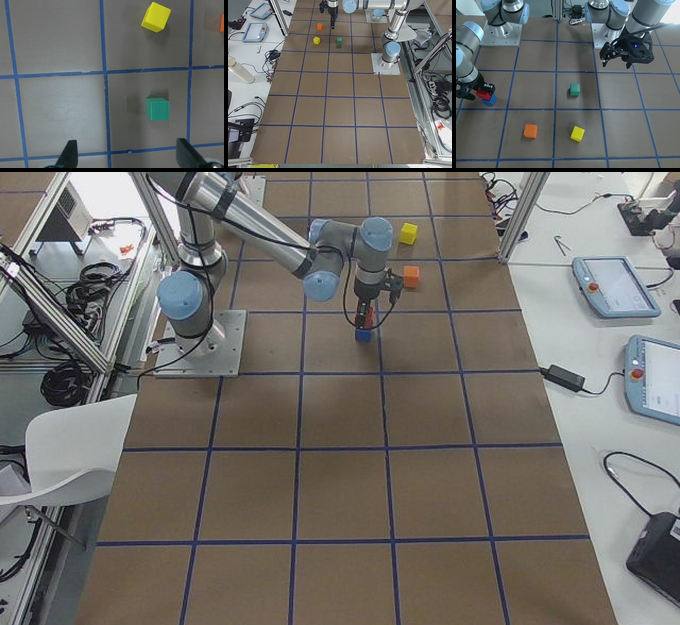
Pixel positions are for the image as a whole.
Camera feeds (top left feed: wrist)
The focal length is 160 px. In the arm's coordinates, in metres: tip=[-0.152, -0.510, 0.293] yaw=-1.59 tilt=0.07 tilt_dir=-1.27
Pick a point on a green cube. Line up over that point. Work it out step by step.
Green cube: pixel (157, 109)
Going straight down, the gripper lands at: (111, 95)
Offset right in the picture ≈ 0.116 m
Offset up in the picture ≈ -0.030 m
Picture right, in the arm's axes = (cos(yaw), sin(yaw)) = (cos(-1.59), sin(-1.59)) = (-0.019, -1.000)
Picture up, in the arm's axes = (-sin(yaw), cos(yaw)) = (1.000, -0.019)
Move = offset right · picture right + offset up · picture up = 0.116 · (-0.019, -1.000) + (-0.030) · (1.000, -0.019) = (-0.032, -0.115) m
Target = tip + move = (-0.152, -0.510) + (-0.032, -0.115) = (-0.184, -0.625) m
Distance to move = √((-0.032)² + (-0.115)²) = 0.119 m
Lined up before the move (within 0.02 m)? 0.119 ≥ 0.02, so no
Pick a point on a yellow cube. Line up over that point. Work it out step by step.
Yellow cube: pixel (155, 16)
Going straight down, the gripper lands at: (111, 95)
Offset right in the picture ≈ 0.107 m
Offset up in the picture ≈ 0.195 m
Picture right, in the arm's axes = (cos(yaw), sin(yaw)) = (cos(-1.59), sin(-1.59)) = (-0.019, -1.000)
Picture up, in the arm's axes = (-sin(yaw), cos(yaw)) = (1.000, -0.019)
Move = offset right · picture right + offset up · picture up = 0.107 · (-0.019, -1.000) + 0.195 · (1.000, -0.019) = (0.193, -0.111) m
Target = tip + move = (-0.152, -0.510) + (0.193, -0.111) = (0.041, -0.621) m
Distance to move = √(0.193² + (-0.111)²) = 0.223 m
Lined up before the move (within 0.02 m)? 0.223 ≥ 0.02, so no
